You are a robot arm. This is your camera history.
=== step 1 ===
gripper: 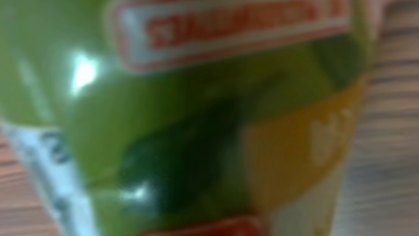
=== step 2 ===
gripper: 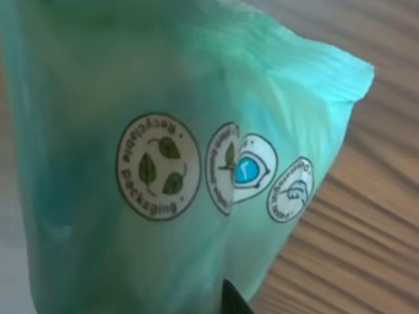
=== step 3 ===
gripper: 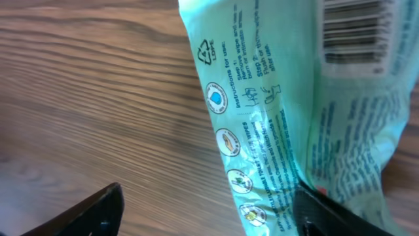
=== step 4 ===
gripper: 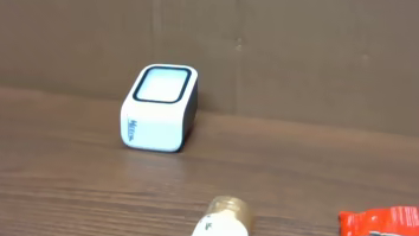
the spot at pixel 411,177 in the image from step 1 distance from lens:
11.2 centimeters
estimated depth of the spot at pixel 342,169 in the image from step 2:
14.0 centimeters
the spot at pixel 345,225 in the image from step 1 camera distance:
12.9 centimeters
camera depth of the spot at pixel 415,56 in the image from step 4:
53.7 centimeters
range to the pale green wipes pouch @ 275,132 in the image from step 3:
8.7 centimeters
